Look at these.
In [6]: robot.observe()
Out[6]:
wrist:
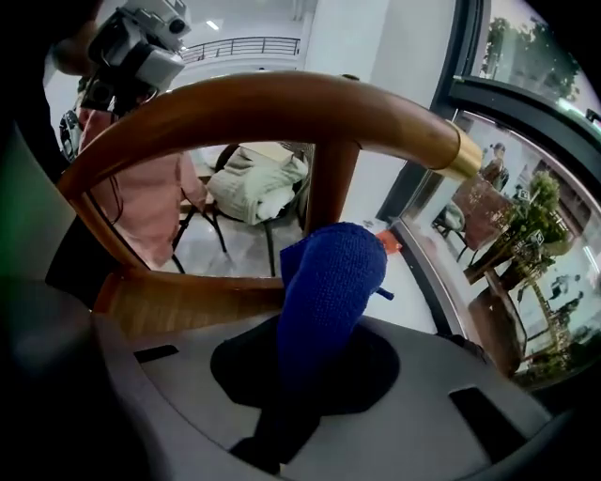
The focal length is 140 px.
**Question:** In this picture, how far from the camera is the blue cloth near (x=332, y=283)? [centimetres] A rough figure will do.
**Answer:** Approximately 7 cm.

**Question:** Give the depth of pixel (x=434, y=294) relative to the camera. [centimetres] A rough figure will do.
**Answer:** Its depth is about 38 cm.

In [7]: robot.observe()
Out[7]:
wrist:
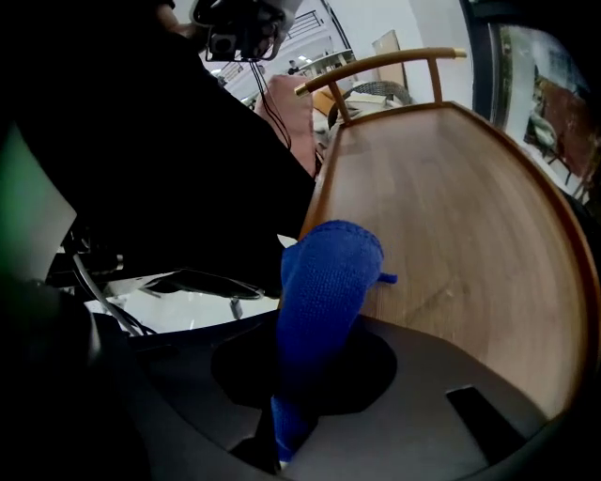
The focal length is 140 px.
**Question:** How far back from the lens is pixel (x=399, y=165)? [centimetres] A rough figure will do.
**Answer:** It's 15 cm away.

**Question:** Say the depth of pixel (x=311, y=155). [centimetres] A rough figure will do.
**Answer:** 73 cm, roughly.

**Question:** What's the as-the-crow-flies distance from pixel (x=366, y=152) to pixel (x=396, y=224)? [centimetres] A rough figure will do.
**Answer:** Close to 16 cm.

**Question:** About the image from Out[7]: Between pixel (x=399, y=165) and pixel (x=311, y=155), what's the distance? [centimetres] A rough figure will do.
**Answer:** Roughly 69 cm in a straight line.

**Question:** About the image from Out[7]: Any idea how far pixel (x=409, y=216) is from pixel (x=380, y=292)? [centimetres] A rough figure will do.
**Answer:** That's roughly 8 cm.

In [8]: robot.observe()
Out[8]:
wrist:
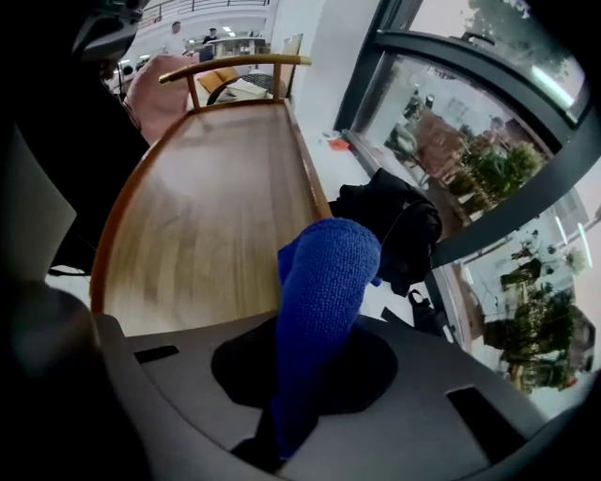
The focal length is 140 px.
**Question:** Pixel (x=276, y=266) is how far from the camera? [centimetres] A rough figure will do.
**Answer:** Depth: 12 cm.

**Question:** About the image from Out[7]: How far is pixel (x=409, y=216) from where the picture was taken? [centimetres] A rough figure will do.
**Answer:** 12 cm or so.

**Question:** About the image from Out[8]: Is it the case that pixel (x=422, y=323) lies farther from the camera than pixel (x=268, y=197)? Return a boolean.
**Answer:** True

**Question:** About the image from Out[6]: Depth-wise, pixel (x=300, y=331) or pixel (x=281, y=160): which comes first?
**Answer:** Pretty sure it's pixel (x=300, y=331).

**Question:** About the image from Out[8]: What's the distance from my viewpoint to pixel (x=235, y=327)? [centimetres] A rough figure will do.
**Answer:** 6 cm, roughly.

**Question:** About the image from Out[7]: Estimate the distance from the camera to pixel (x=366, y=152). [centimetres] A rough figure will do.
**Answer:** Roughly 20 cm.

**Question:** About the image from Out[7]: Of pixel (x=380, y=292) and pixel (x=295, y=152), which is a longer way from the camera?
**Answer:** pixel (x=295, y=152)

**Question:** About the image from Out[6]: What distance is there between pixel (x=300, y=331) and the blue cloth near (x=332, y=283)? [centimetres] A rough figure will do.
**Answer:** About 3 cm.

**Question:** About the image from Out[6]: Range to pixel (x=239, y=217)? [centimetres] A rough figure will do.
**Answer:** It's about 51 cm away.

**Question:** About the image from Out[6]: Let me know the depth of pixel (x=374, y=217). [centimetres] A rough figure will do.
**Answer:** Roughly 66 cm from the viewpoint.

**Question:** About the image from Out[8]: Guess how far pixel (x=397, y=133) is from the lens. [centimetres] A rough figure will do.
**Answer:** 90 cm or so.

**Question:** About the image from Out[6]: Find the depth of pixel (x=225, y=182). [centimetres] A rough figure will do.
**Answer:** Pixel (x=225, y=182) sits about 52 cm away.

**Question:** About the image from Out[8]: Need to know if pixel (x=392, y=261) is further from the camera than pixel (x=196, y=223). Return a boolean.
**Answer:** True

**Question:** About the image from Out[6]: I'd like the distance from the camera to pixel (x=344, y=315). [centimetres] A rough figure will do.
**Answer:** 6 cm or so.

